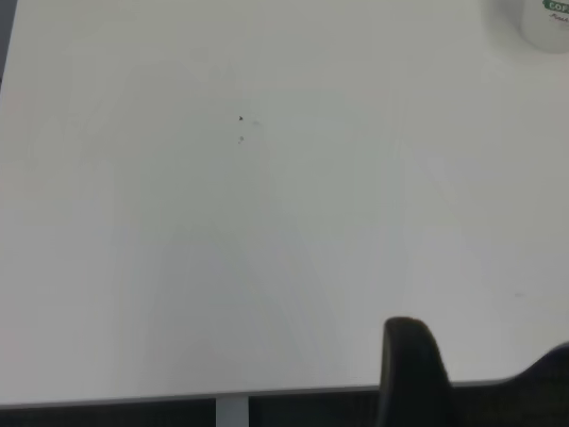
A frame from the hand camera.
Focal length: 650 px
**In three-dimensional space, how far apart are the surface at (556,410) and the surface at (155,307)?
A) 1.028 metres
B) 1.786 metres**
A) 1.028 metres

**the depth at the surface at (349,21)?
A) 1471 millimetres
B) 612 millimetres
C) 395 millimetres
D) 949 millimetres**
B) 612 millimetres

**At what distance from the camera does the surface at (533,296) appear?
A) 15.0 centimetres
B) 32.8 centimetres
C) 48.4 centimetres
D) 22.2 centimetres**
C) 48.4 centimetres

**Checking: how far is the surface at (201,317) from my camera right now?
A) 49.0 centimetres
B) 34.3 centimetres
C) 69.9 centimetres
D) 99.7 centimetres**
A) 49.0 centimetres

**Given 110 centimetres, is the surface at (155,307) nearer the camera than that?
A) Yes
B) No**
A) Yes

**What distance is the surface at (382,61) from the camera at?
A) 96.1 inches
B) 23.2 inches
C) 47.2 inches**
B) 23.2 inches

